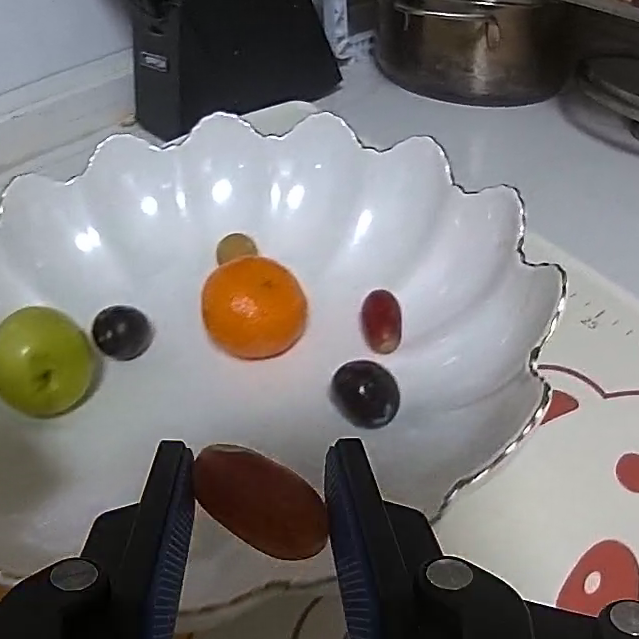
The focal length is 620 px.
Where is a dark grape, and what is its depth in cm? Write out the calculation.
Location: (124, 332)
Endpoints: (93, 322), (151, 342)
Size in the image = √((151 - 93)² + (342 - 322)²) = 61 px
Physical size ≈ 2.9 cm
Distance from the camera = focal length · physical size / size in the image = 620 · 2.9 / 61 = 29.5 cm
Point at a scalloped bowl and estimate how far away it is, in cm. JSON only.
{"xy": [357, 219], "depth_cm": 32.8}
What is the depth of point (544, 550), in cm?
20.3
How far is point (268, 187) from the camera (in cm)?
34.4
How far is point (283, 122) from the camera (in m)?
0.485
